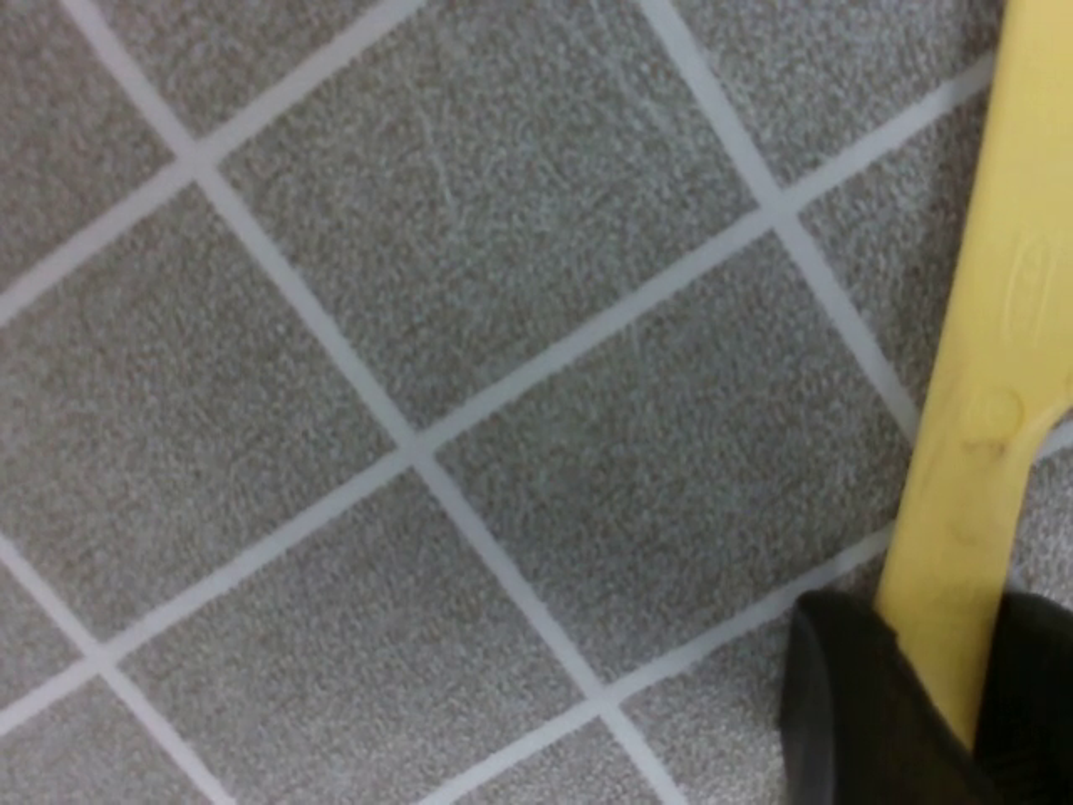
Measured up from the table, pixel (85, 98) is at 0.0 centimetres.
